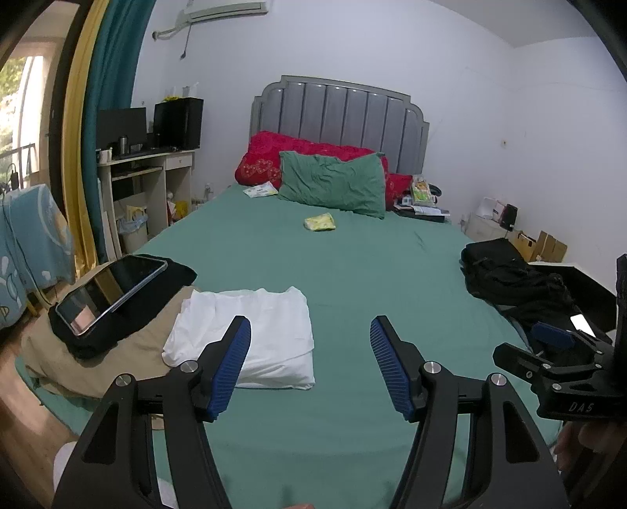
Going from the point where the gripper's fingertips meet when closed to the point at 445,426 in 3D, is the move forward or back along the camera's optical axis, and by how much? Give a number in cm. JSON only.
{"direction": "back", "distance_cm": 7.9}

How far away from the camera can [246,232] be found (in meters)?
0.866

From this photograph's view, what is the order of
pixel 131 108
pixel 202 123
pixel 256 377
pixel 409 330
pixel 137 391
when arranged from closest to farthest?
pixel 137 391, pixel 256 377, pixel 409 330, pixel 131 108, pixel 202 123

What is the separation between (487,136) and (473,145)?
222mm

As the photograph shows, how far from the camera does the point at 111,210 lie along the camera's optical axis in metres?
1.110

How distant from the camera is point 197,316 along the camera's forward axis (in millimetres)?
370

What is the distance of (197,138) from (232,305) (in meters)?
1.763

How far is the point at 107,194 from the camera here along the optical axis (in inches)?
41.65

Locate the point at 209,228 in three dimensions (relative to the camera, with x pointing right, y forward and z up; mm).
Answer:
(-387, 860, 103)

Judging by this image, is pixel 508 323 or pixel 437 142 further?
pixel 437 142

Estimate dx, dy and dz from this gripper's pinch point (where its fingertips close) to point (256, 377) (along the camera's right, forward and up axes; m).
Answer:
(-0.081, 0.188, -0.145)

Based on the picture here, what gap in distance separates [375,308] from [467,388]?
0.495 meters

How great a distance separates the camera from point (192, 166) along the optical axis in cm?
184.7

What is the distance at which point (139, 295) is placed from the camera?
1.143 feet

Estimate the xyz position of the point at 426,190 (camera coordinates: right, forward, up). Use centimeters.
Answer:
(74.6, 140.5, 42.1)

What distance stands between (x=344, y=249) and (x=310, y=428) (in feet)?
2.026

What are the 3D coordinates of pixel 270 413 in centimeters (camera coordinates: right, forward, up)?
(-5.9, 29.1, -22.8)

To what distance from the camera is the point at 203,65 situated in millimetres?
1432

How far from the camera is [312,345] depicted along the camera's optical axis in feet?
1.240

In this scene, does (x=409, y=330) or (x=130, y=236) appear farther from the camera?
(x=130, y=236)

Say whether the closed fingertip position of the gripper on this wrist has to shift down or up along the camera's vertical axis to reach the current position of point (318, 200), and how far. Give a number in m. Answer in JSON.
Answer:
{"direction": "up", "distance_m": 0.333}

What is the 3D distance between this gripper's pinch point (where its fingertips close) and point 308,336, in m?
0.273

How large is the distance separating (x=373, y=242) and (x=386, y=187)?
0.568 metres

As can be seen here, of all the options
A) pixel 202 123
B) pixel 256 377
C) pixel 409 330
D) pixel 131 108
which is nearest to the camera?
pixel 256 377

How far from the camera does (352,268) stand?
0.714 meters

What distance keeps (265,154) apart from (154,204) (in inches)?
38.40

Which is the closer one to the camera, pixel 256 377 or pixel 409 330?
pixel 256 377
